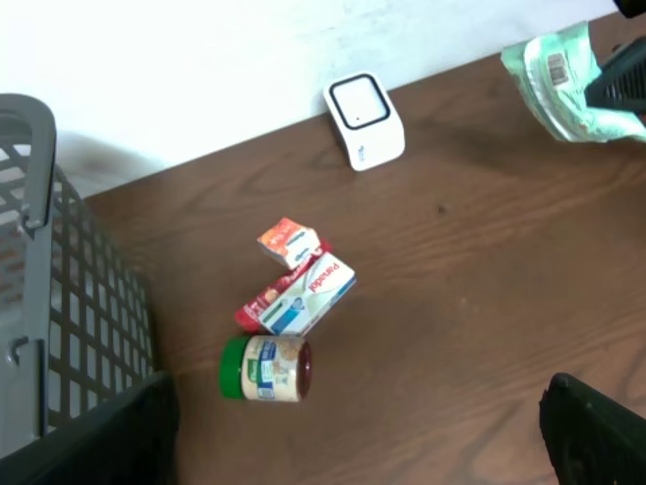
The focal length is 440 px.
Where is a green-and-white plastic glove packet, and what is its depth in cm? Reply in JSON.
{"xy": [551, 65], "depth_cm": 34.7}
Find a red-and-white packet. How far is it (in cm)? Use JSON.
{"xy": [249, 314], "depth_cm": 54.0}
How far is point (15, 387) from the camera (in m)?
0.249
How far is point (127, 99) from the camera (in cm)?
60.0
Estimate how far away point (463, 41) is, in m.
0.749
